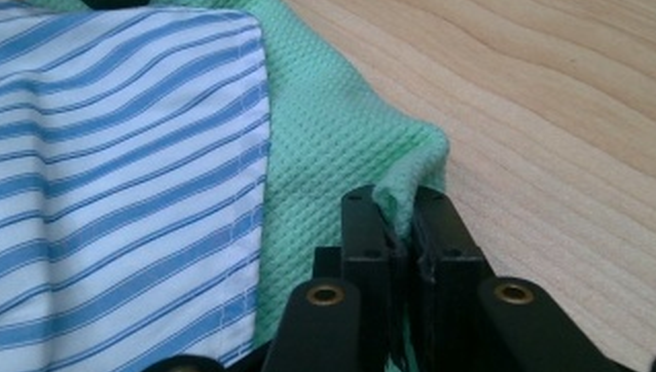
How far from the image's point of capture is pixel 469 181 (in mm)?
123

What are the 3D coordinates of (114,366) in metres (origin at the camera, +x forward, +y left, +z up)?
(0.088, 0.041, -0.035)

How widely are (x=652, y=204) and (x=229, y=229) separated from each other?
111mm

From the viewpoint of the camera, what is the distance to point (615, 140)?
125 mm

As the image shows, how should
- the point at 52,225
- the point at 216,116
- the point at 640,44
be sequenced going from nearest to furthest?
the point at 52,225
the point at 216,116
the point at 640,44

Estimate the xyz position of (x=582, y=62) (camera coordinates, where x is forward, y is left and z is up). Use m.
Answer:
(0.138, -0.081, 0.039)

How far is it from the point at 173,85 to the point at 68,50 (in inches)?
1.16

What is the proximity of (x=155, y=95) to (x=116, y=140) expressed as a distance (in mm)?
16

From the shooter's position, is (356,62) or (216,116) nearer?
(216,116)

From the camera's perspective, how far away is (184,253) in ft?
0.317

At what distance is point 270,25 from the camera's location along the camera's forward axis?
0.462 feet

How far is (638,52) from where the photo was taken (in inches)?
5.41

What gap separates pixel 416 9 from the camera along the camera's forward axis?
0.154 m

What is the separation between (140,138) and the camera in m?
0.115

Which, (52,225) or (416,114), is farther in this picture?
(416,114)

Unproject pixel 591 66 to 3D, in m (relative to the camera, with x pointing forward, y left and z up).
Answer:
(0.137, -0.083, 0.038)

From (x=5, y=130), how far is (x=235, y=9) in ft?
0.247

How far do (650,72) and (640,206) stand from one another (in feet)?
0.156

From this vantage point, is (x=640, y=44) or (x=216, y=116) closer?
(x=216, y=116)

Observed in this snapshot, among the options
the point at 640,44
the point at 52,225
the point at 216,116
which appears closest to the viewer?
the point at 52,225

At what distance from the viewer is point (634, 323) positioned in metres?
0.103

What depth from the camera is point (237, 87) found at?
4.87 inches

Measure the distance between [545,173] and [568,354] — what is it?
0.260 feet
